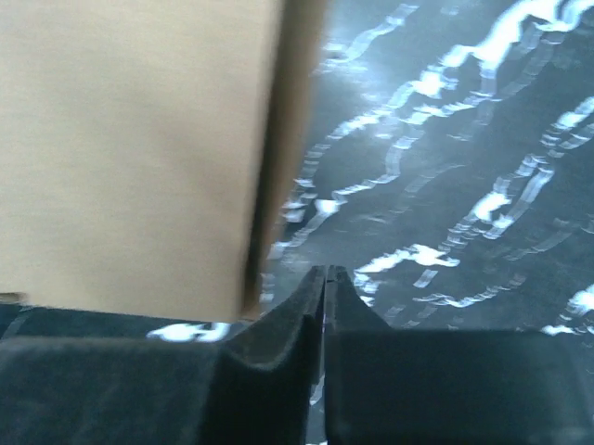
(1) Work out how far left or right the brown corrugated cardboard box at <130, 101> is from the claw. (Unit: m) Reply in plain English.
Solution: The left-right offset of the brown corrugated cardboard box at <130, 101> with respect to the end effector is 0.077m to the left.
(2) How far should I advance the hand so its fingertips are level with the brown corrugated cardboard box at <130, 101> (m)? Reply in plain English.
Solution: In the pointing direction, the distance still to close between the jaws and the brown corrugated cardboard box at <130, 101> is 0.058m.
